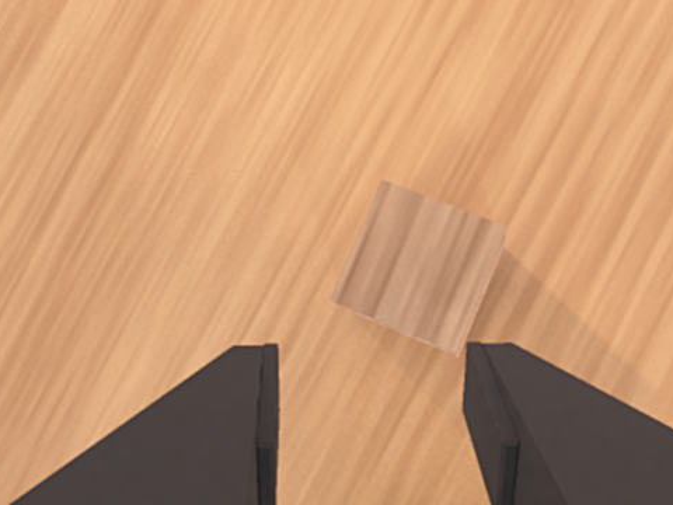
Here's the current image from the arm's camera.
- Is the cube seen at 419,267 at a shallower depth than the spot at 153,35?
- yes
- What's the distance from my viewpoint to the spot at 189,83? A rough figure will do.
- 0.19 m
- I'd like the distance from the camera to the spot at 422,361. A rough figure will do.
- 0.17 m
